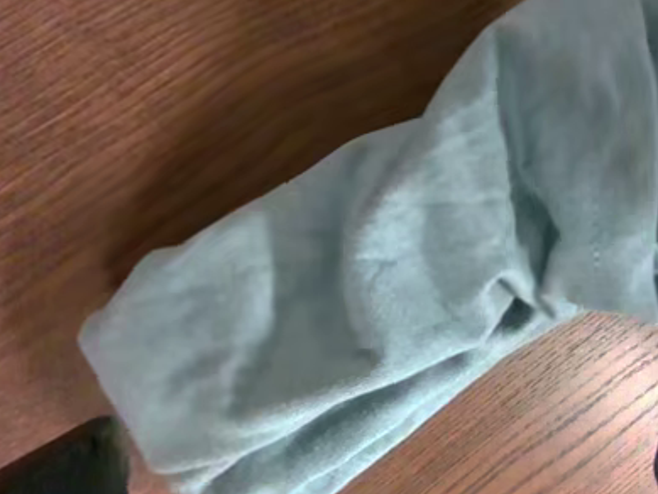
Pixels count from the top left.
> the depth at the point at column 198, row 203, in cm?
18.7 centimeters
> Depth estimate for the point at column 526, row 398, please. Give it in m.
0.215 meters
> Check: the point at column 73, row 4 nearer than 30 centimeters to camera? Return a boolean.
True
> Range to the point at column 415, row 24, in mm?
192 millimeters
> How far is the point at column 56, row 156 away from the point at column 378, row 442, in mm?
140 millimeters
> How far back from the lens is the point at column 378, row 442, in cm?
19.3 centimeters
